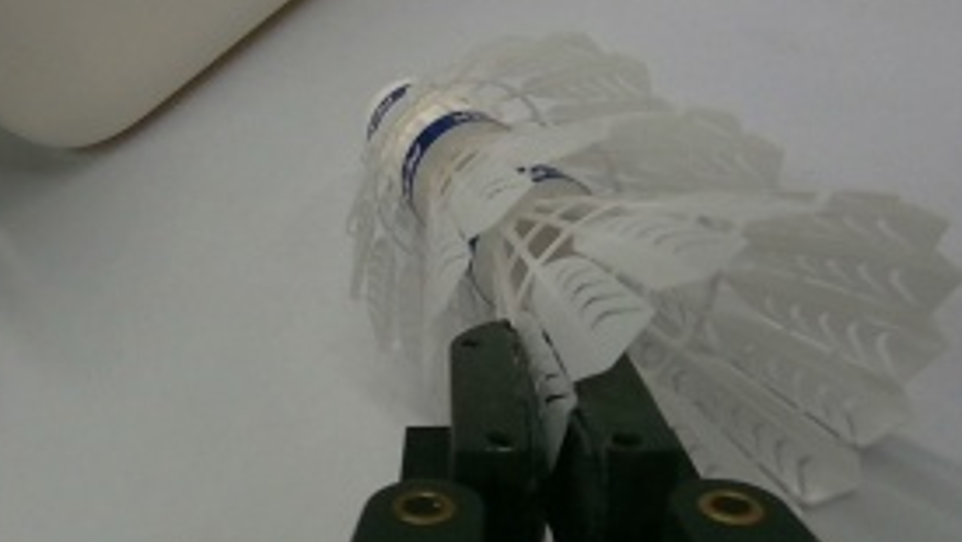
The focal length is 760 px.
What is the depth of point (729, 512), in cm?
7.0
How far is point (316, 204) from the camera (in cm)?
19.8
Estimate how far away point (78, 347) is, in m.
0.19
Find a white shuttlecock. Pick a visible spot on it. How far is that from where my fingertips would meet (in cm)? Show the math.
Where the fingertips would meet: pixel (524, 382), depth ≈ 11.2 cm
White shuttlecock: pixel (575, 208), depth ≈ 9.8 cm
Forward = object depth − fingertip depth = 9.8 − 11.2 = -1.4 cm
Right of the fingertips ≈ 0.6 cm
Down from the fingertips ≈ -2.3 cm
Total distance = √(forward² + right² + down²) = √((-1.4)² + 0.6² + (-2.3)²) = 2.8 cm
